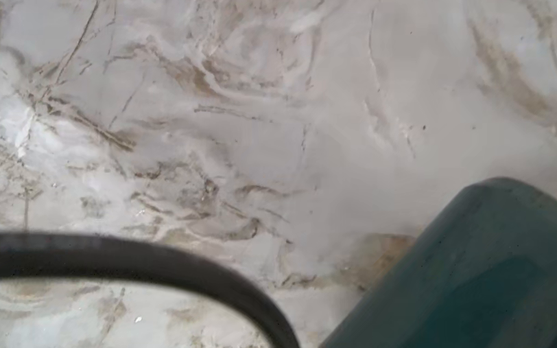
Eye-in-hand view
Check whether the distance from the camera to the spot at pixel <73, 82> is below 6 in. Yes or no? No
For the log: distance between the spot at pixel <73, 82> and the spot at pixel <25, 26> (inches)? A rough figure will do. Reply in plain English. Measured in 3D, the distance from the spot at pixel <73, 82> to the spot at pixel <25, 26> is 3 in.
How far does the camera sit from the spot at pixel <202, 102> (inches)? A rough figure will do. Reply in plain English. Measured from the camera, the spot at pixel <202, 102> is 12 in away.
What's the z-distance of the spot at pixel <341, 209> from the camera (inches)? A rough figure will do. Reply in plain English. The camera is separated from the spot at pixel <341, 209> by 10 in.
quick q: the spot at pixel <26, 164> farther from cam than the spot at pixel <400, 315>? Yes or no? Yes
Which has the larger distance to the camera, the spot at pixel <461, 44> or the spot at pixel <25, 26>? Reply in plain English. Of the spot at pixel <461, 44> and the spot at pixel <25, 26>, the more distant from the viewpoint is the spot at pixel <25, 26>.
